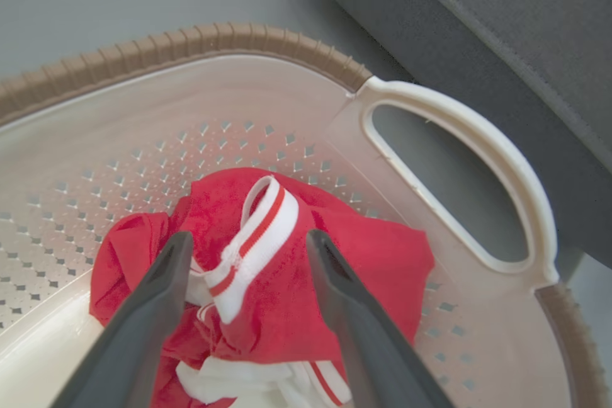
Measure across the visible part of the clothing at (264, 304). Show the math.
Real size ≈ 13.5 cm
Edge pixels: (244, 168), (277, 388)
Size in the image = √((277 - 244)² + (388 - 168)²) = 222 px
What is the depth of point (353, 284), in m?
0.078
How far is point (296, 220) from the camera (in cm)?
12.8
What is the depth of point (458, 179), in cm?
35.0
